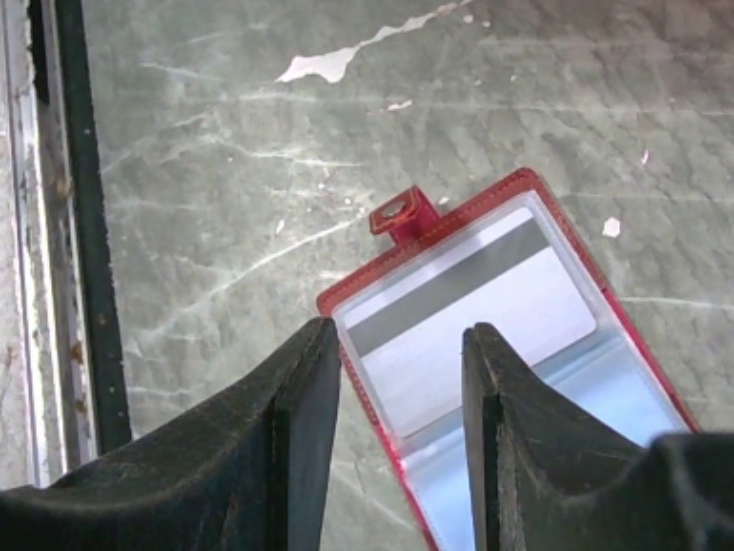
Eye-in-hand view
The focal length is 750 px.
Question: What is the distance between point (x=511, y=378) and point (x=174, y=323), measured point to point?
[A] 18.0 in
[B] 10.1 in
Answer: [B]

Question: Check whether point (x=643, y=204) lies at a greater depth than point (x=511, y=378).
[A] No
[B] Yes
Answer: [B]

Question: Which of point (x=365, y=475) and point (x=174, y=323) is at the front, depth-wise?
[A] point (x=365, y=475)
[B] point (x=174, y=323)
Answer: [A]

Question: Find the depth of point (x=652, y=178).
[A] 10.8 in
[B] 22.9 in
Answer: [A]

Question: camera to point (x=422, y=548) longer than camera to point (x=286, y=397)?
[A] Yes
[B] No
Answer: [A]

